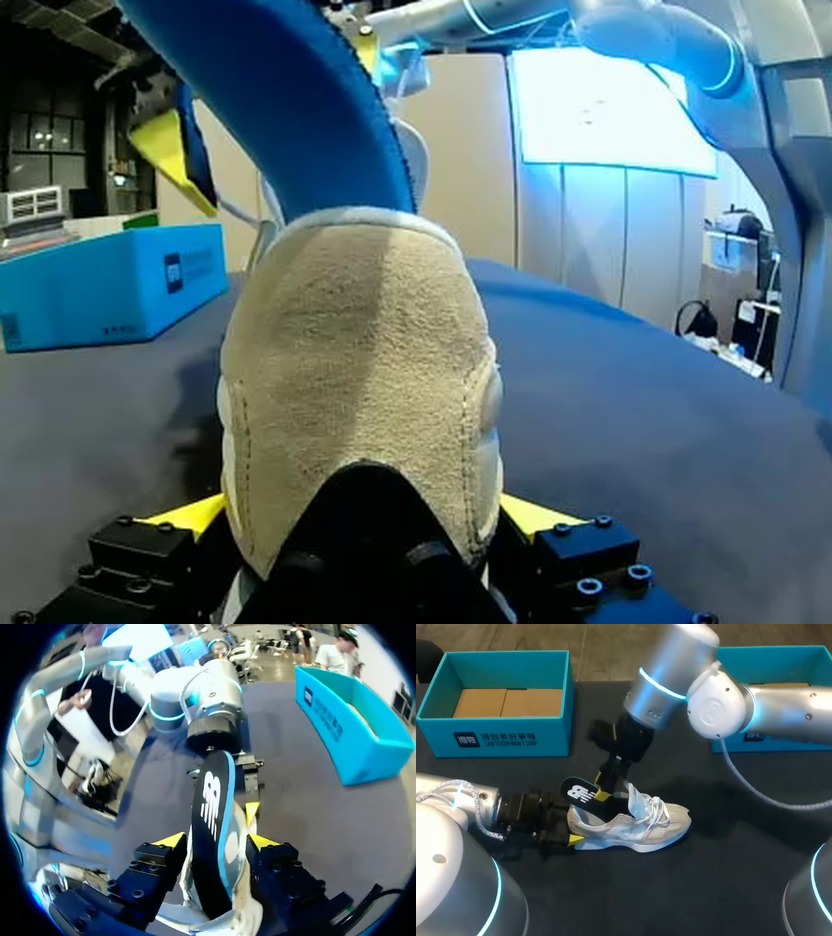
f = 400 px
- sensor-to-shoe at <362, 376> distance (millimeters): 72
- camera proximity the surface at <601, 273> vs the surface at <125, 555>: surface at <125, 555>
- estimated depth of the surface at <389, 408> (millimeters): 73
